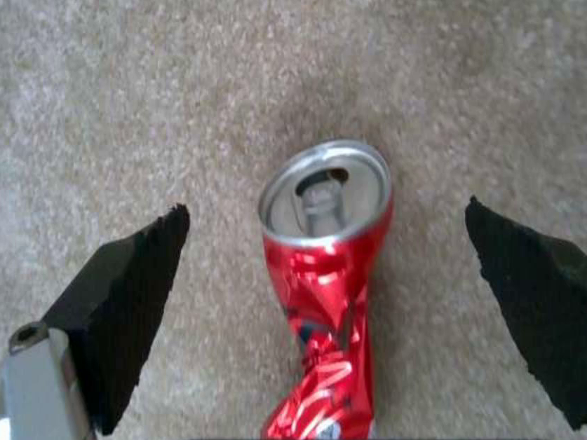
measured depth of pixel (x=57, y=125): 0.199 m
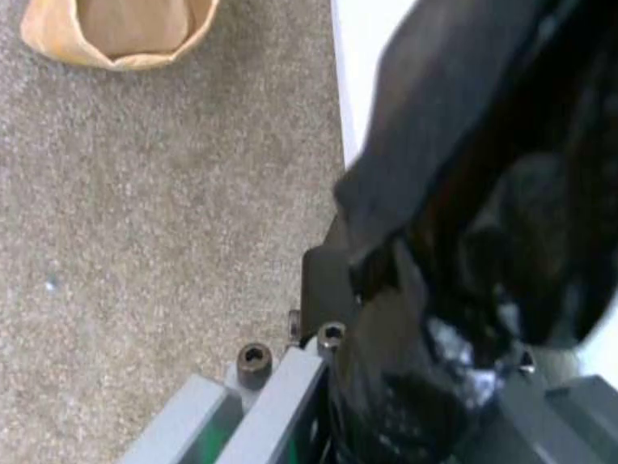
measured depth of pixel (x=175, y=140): 0.255 m
